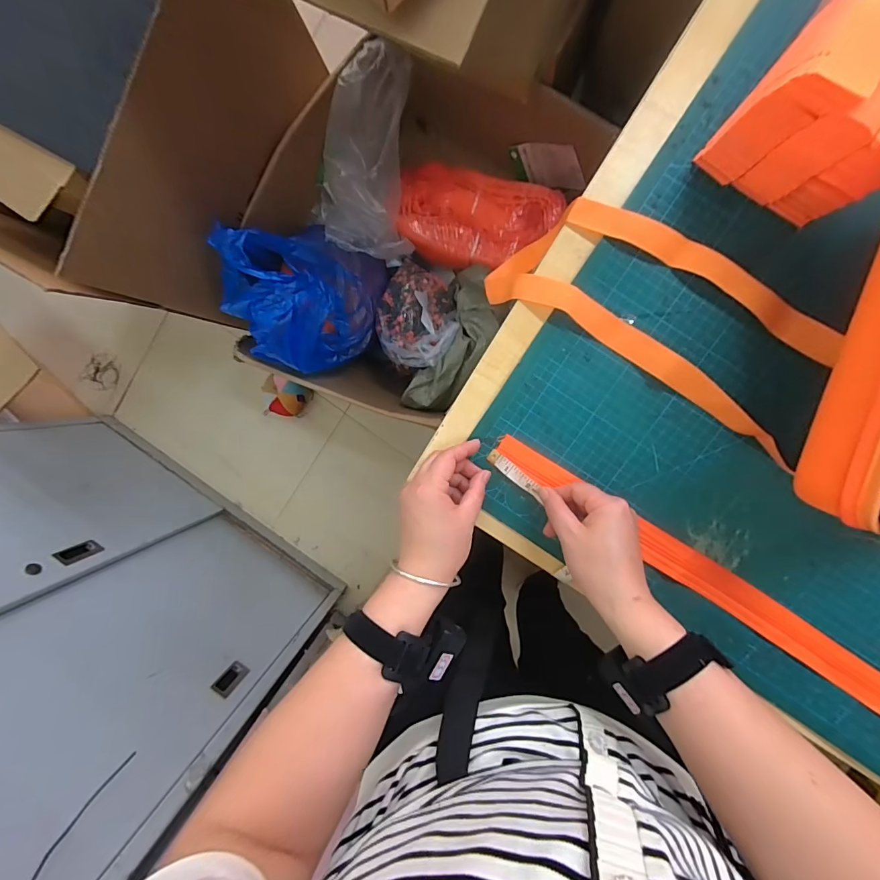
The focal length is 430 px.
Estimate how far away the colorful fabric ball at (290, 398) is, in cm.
117.6
